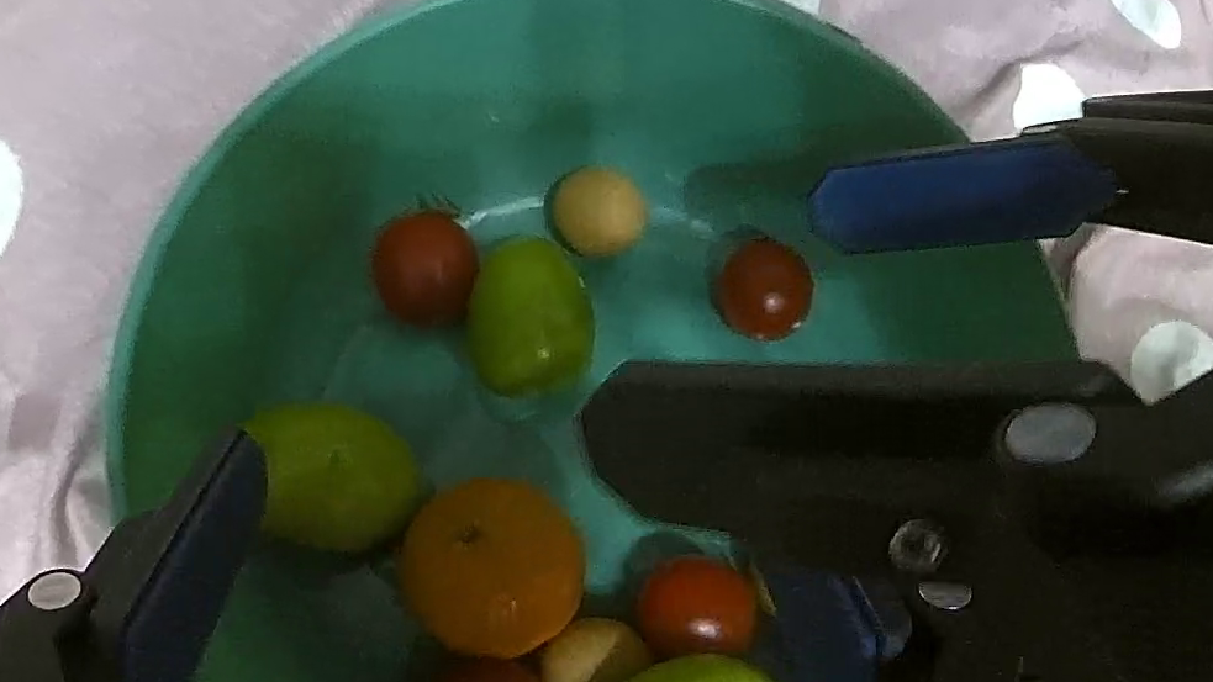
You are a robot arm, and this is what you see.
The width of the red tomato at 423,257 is 2.9 cm.
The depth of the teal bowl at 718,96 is 19.8 cm.
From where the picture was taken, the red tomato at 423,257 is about 20.2 cm away.
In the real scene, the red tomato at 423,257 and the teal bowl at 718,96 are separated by 9.1 cm, point to point.
